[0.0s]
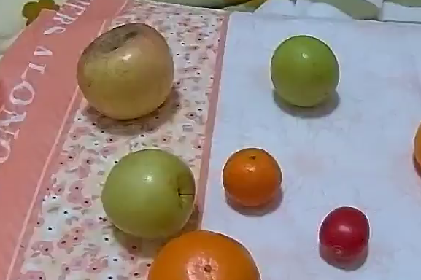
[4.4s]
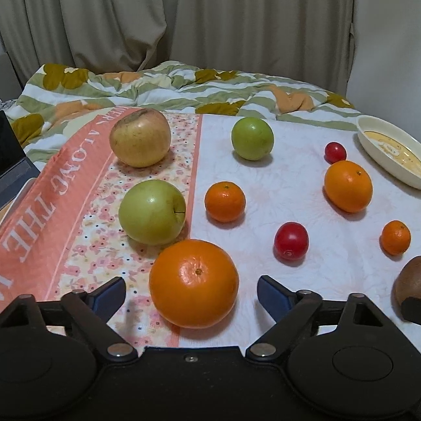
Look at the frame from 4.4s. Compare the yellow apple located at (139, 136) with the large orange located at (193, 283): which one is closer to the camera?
the large orange
